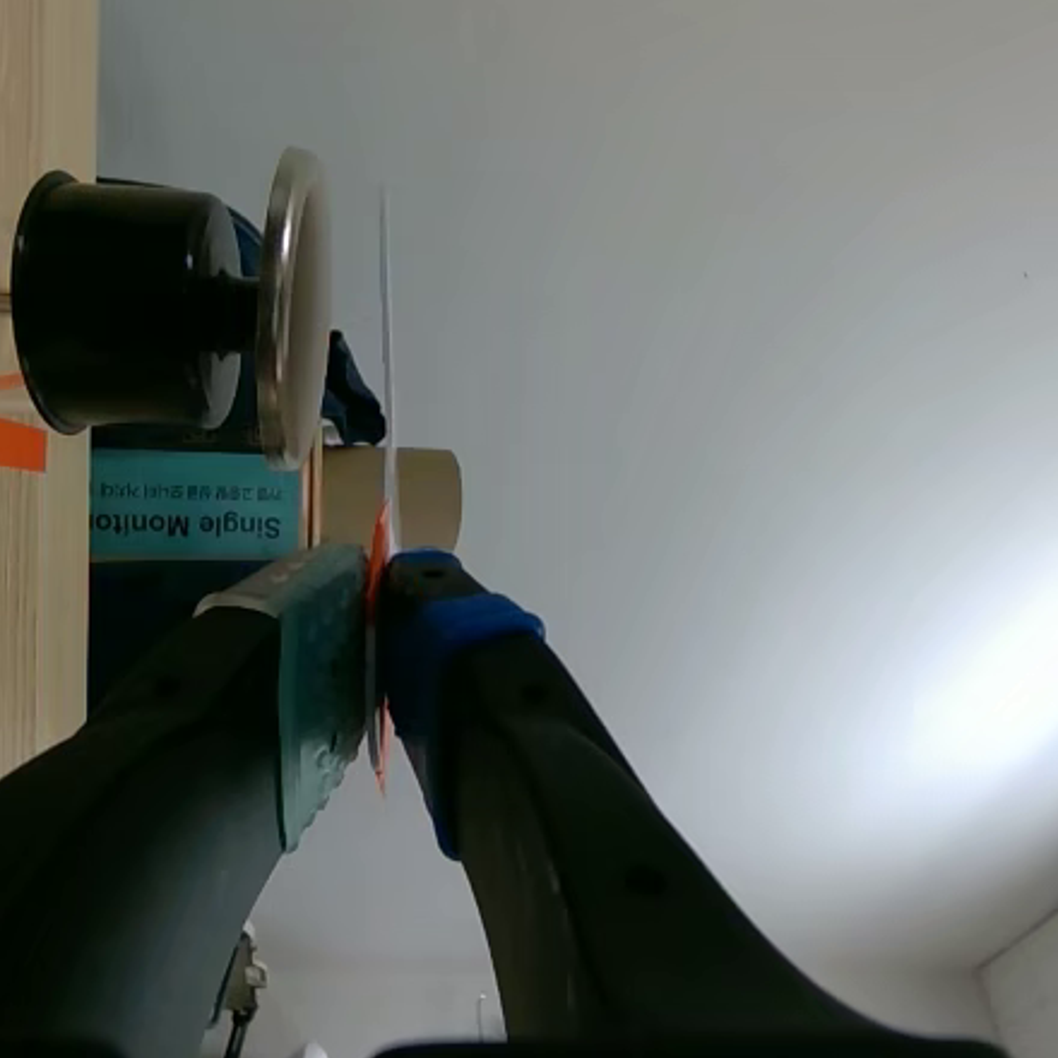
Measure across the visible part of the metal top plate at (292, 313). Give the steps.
Actual span ≈ 4.5 cm
Opposite edges: (288, 465), (300, 150)
Apparent span = √((300 − 288)² + (465 − 150)²) = 315 px
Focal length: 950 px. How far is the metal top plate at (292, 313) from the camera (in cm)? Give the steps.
Distance = focal length × actual span / apparent span = 950 × 4.5 / 315 = 13.6 cm
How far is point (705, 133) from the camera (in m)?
0.85
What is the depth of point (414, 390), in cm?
105.9
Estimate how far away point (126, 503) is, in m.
0.56
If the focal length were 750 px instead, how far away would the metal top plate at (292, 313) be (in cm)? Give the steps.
Distance = focal length × actual span / apparent span = 750 × 4.5 / 315 = 10.7 cm
